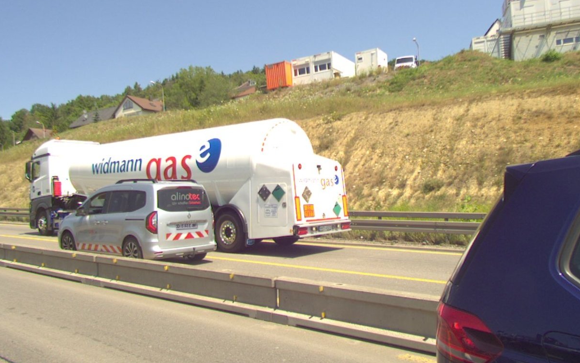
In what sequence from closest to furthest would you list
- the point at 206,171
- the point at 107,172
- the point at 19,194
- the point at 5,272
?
1. the point at 5,272
2. the point at 206,171
3. the point at 107,172
4. the point at 19,194

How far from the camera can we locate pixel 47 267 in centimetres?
933

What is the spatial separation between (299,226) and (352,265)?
5.48 ft

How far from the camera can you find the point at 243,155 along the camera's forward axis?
11969mm

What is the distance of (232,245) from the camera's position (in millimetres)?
9859

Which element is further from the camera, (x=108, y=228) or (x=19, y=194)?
(x=19, y=194)

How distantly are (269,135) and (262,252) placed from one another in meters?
2.90

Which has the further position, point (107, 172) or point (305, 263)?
point (107, 172)

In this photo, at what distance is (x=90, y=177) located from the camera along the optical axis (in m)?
17.1

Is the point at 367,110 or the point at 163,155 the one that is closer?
the point at 163,155

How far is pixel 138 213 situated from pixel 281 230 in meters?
3.29

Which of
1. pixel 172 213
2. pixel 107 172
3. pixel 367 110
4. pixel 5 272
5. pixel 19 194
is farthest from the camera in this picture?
pixel 19 194

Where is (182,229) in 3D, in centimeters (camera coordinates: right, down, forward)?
(-203, 87, 900)

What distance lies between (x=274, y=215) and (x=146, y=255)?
10.4 ft

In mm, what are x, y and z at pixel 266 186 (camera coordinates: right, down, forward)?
(-570, 125, 11514)

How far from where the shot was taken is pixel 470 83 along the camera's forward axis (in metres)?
35.3

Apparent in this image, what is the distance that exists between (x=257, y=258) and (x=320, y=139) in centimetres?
337

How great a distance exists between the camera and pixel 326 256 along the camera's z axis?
36.9 feet

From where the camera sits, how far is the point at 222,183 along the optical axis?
12.5 m

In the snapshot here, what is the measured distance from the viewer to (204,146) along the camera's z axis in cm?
1312

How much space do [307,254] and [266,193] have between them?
1775 mm

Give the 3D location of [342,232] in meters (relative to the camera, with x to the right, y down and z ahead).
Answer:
(1.27, 1.18, 11.51)

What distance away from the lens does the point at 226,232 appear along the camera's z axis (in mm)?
9889
